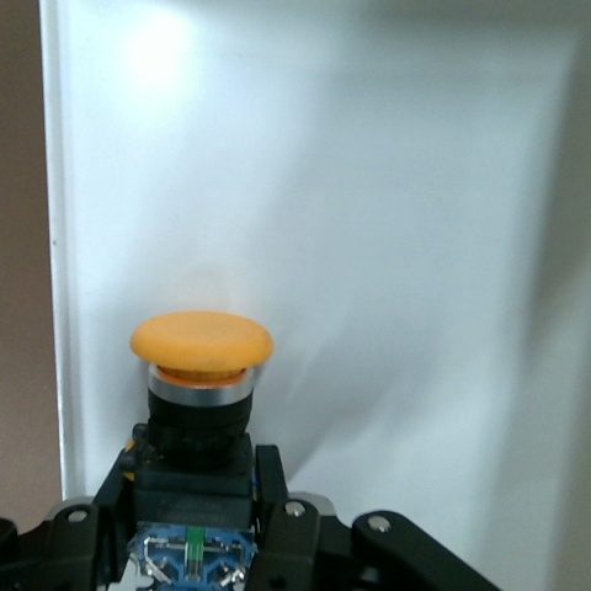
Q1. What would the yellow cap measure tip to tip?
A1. 3.6 centimetres

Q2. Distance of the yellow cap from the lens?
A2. 11.8 centimetres

